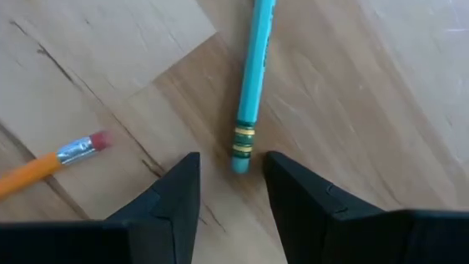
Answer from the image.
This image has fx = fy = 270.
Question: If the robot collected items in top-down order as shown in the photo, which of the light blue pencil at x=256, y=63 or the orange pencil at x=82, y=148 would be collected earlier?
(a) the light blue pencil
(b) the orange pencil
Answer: a

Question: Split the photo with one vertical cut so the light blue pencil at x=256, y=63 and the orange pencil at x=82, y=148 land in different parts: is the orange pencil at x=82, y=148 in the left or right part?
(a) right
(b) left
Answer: b

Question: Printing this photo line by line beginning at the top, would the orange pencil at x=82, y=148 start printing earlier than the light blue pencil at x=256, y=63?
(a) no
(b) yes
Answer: a

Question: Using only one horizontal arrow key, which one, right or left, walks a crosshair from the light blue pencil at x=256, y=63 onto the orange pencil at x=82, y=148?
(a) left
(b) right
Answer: a

